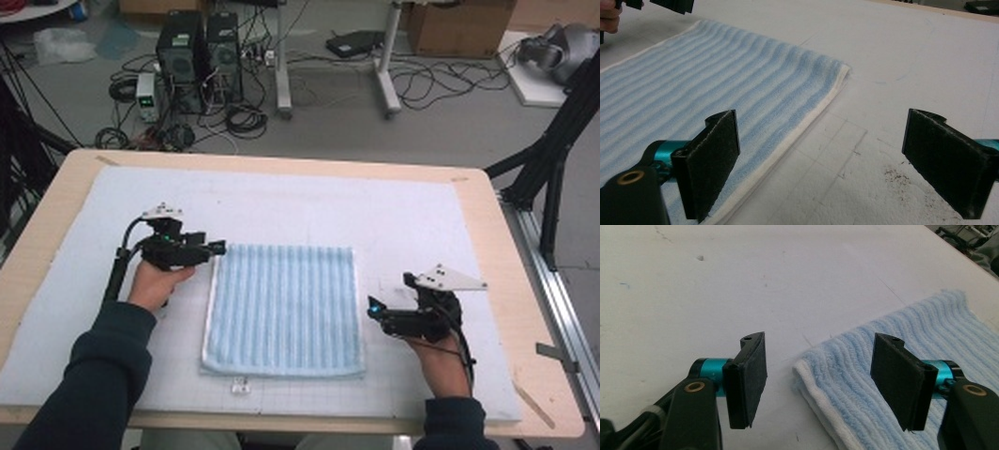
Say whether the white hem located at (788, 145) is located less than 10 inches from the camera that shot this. yes
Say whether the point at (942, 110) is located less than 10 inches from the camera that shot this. yes
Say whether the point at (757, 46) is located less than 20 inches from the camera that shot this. yes
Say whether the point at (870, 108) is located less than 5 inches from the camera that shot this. no
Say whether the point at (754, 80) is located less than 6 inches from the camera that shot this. no
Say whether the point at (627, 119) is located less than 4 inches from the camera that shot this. no
